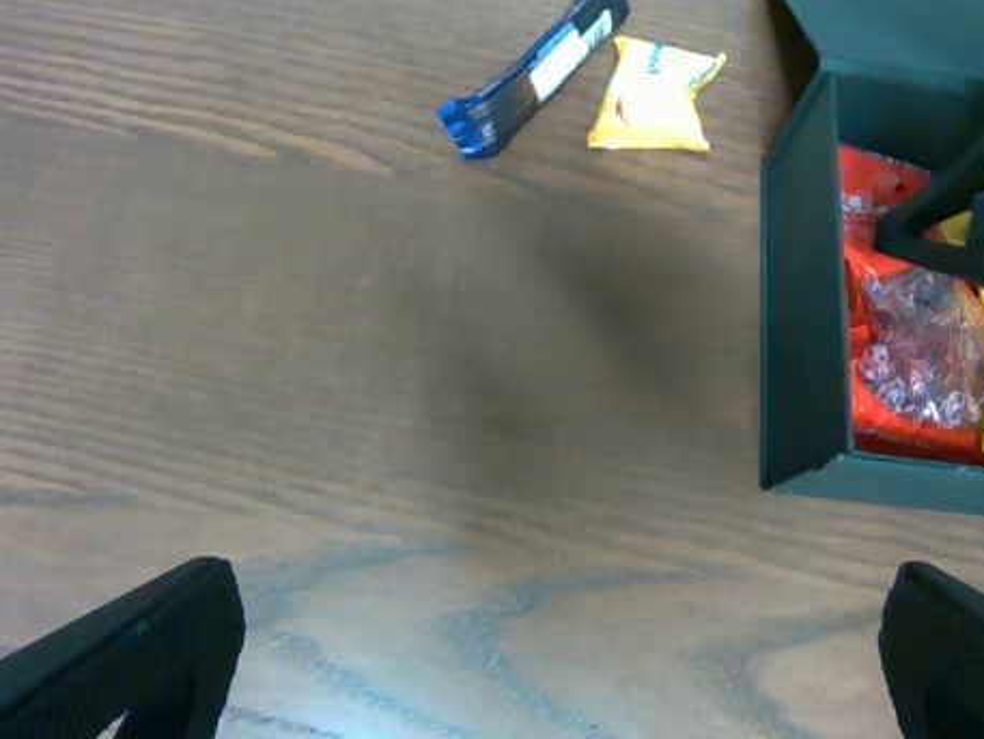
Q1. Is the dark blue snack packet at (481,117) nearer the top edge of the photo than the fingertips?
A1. yes

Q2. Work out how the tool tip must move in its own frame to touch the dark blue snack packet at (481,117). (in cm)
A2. left: 3.9, up: 2.3, forward: 29.8

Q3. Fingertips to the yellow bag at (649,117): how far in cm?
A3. 31.5

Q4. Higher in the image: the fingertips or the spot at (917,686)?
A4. the fingertips

